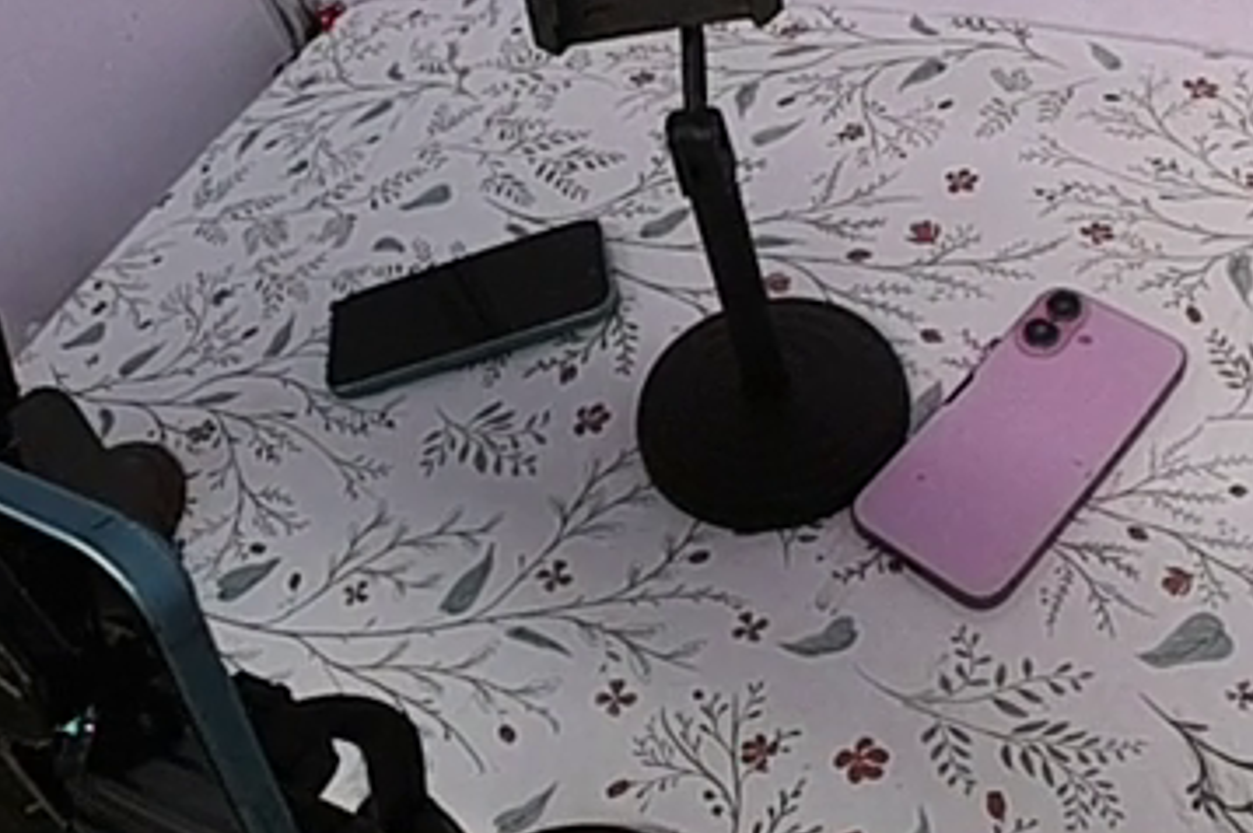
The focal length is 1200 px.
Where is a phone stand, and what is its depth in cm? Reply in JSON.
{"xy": [775, 404], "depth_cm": 46.1}
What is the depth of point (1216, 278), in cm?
43.9
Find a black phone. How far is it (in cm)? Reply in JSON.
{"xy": [463, 313], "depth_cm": 57.3}
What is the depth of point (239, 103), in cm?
90.4
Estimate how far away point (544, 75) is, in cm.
70.6
